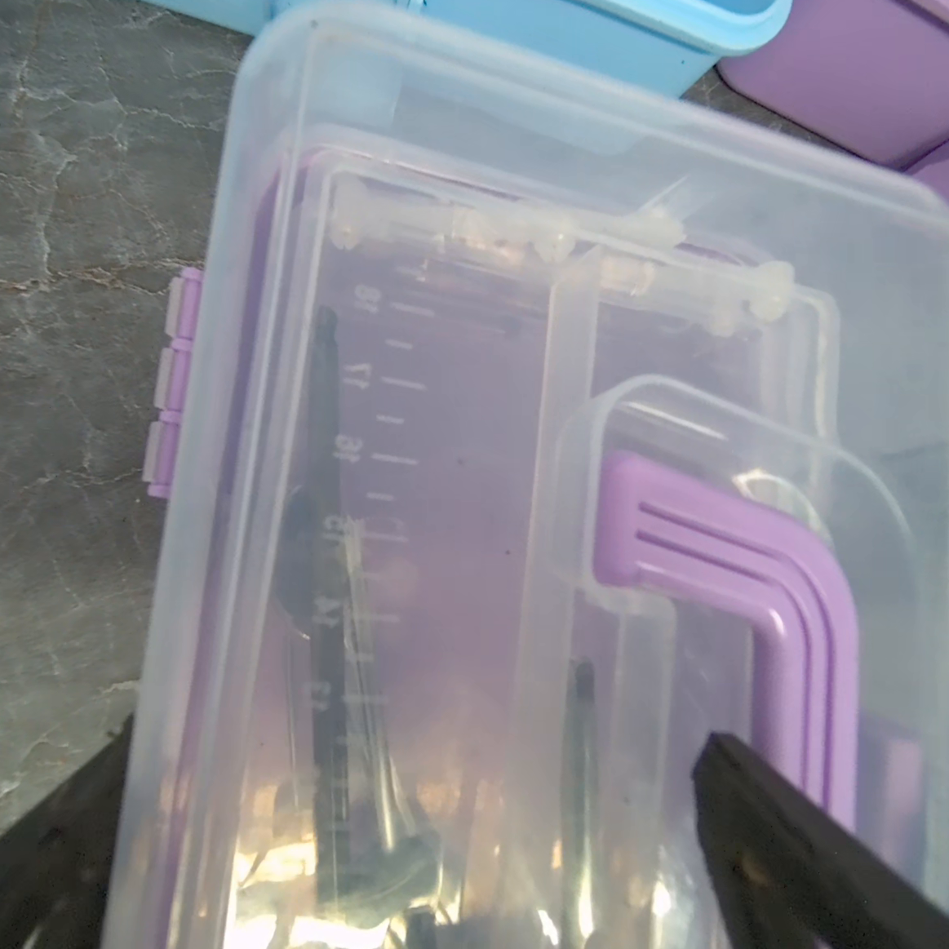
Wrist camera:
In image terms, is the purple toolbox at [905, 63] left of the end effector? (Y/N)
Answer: N
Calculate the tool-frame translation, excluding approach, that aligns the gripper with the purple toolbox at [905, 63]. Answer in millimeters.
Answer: You'd move 192mm to the right and 121mm up.
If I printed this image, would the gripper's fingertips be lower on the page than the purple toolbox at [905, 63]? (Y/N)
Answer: Y.
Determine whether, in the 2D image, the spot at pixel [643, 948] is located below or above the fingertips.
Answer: In the 2D image, the spot at pixel [643, 948] is below the fingertips.
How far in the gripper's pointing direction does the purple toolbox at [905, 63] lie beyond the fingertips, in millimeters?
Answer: I'd say 189mm.
